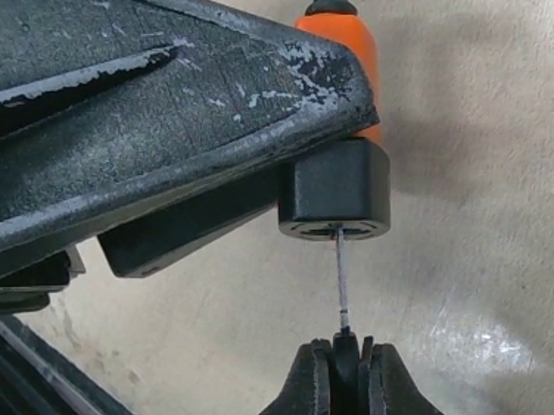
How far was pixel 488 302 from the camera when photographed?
161 mm

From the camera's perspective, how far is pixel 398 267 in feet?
0.606

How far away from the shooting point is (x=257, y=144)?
11.3 centimetres

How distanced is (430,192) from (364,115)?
0.220 feet

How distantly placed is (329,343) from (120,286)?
0.202 m

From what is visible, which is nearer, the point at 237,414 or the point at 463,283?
the point at 463,283

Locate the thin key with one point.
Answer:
(341, 286)

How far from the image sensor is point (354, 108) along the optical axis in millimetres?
113

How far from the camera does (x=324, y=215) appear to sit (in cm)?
12.0

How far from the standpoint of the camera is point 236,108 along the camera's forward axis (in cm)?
11.6

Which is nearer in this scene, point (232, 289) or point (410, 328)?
point (410, 328)

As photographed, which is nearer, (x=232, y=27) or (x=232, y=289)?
(x=232, y=27)

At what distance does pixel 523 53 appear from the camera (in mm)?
152

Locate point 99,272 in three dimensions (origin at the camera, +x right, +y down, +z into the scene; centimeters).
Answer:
(-8.8, 3.3, 33.5)

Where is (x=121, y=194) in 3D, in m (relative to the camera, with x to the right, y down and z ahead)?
(-0.025, -0.002, 0.109)

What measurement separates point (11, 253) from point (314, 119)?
54 mm

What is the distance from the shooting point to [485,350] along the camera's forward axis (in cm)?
16.2

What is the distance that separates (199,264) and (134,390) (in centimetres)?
8.8
